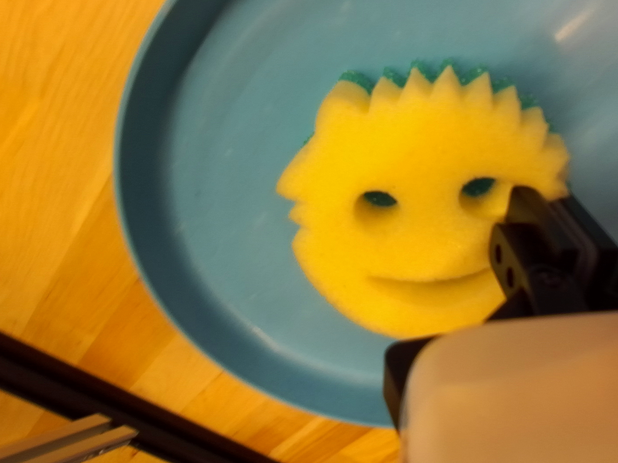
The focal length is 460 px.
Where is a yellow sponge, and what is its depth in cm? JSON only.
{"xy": [418, 157], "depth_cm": 14.5}
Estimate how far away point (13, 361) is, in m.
0.266
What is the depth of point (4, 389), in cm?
26.6
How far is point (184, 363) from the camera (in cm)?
27.8
